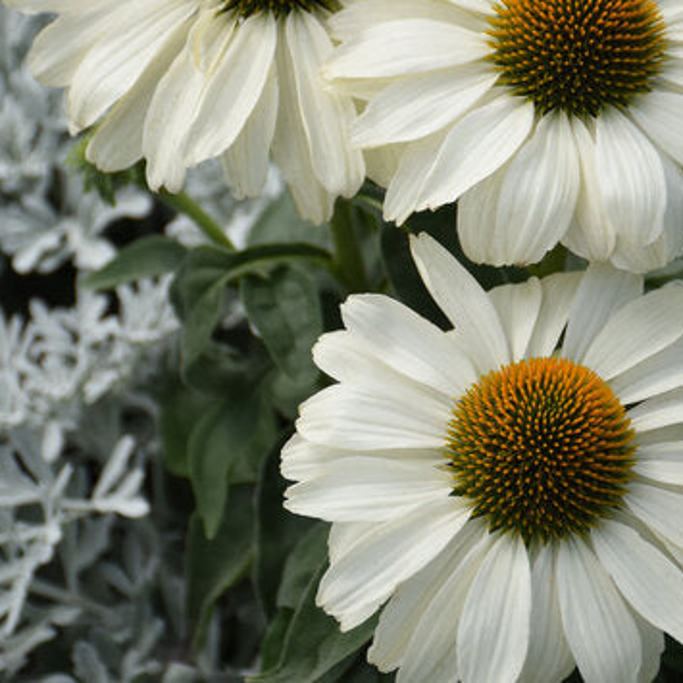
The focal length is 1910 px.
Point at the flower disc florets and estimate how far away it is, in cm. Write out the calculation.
Pixel: (541, 449)
Opposite edges: (451, 418), (628, 478)
Span in the image = √((628 - 451)² + (478 - 418)²) = 187 px
Physical span ≈ 3.3 cm
Depth = focal length × physical span / span in the image = 1910 × 3.3 / 187 = 33.7 cm
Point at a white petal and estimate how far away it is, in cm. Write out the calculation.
Pixel: (322, 106)
Opposite edges: (297, 14), (347, 195)
Span in the image = √((347 - 297)² + (195 - 14)²) = 188 px
Physical span ≈ 3.5 cm
Depth = focal length × physical span / span in the image = 1910 × 3.5 / 188 = 35.6 cm
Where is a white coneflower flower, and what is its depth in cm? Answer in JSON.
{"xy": [574, 68], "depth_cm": 35.0}
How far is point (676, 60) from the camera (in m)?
0.354
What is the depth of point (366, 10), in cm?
35.5
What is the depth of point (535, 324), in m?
0.361
